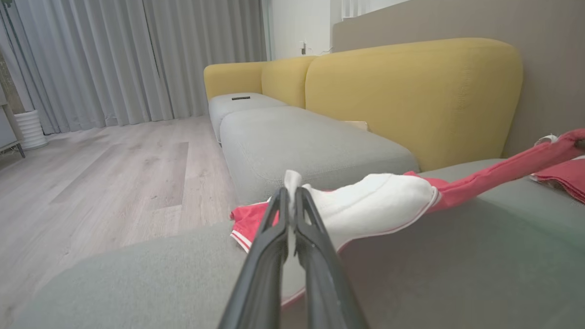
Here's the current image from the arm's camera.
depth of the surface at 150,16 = 2.9 m
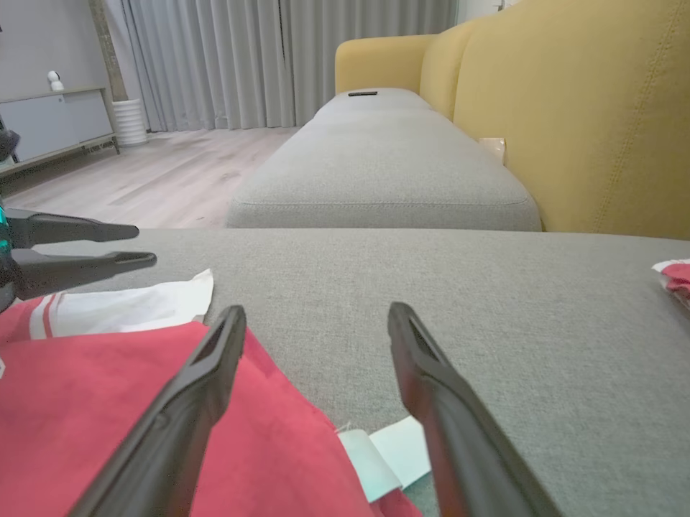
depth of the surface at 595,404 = 0.2 m
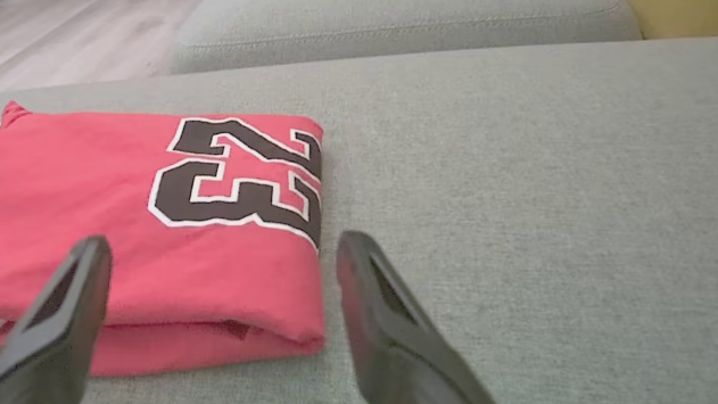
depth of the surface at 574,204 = 0.3 m
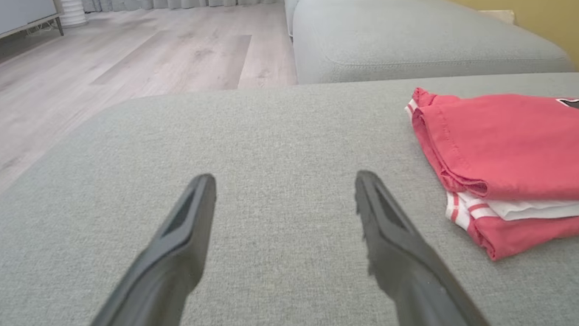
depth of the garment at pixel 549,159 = 0.3 m
